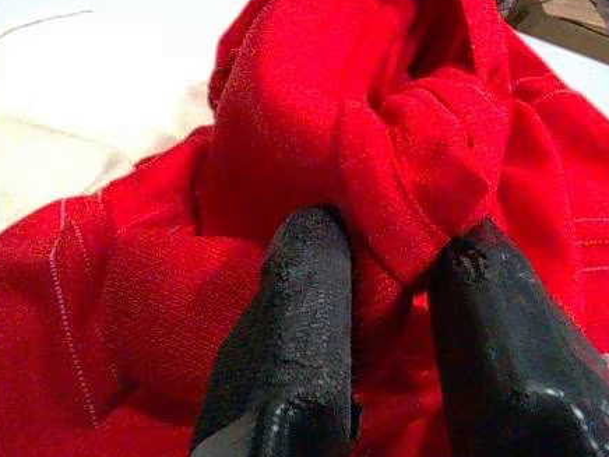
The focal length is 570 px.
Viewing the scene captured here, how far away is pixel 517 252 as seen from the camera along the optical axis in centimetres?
7.4

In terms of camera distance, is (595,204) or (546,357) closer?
(546,357)

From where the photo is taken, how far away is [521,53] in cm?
18.5

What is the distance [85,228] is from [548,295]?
0.109 meters

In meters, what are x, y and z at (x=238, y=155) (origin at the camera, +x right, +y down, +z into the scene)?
(-0.014, -0.016, 0.121)

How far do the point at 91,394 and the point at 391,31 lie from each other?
106 millimetres

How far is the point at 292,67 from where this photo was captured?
0.376 feet

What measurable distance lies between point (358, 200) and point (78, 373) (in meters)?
0.075

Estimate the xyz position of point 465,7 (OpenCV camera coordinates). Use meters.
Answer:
(0.039, -0.054, 0.132)

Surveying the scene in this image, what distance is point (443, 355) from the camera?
0.075 metres

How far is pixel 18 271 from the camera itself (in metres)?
0.132

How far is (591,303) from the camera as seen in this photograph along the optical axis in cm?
12.5

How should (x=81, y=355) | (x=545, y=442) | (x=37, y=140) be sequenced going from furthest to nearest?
1. (x=37, y=140)
2. (x=81, y=355)
3. (x=545, y=442)

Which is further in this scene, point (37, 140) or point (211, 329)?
point (37, 140)

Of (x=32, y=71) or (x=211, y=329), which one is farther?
(x=32, y=71)

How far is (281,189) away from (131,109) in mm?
197

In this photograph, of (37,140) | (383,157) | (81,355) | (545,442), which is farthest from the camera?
(37,140)

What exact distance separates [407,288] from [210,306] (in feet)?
0.144

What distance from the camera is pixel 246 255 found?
0.115 meters

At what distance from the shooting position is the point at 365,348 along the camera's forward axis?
0.085m

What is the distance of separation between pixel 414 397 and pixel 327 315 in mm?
33

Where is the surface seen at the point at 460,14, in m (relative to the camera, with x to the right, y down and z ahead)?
(0.039, -0.053, 0.134)

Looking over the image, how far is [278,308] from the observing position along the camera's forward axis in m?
0.069
